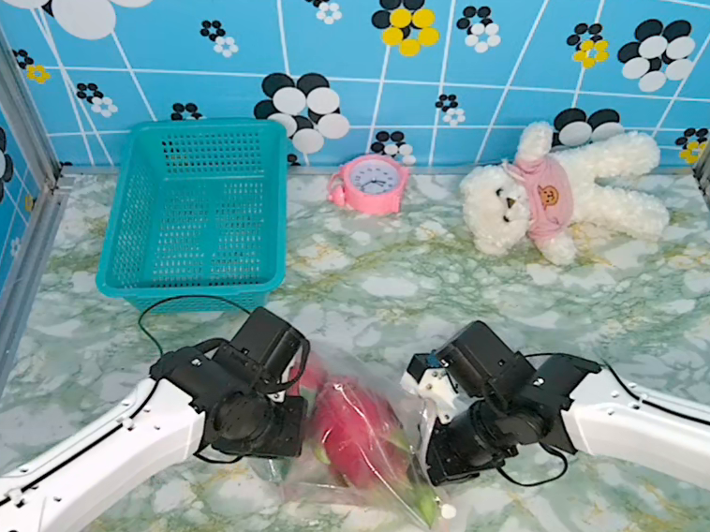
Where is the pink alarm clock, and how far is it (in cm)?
(369, 184), 117.8 cm
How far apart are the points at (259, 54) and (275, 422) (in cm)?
61.0
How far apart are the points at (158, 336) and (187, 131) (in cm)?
36.3
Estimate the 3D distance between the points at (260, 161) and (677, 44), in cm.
69.2
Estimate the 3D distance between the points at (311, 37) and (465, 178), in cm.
33.2
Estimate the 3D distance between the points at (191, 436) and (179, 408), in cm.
2.7
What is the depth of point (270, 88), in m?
1.150
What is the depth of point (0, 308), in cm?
110.5
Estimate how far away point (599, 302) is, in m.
1.051
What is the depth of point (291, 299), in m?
1.065
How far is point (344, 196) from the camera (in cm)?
117.7
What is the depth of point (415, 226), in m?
1.148
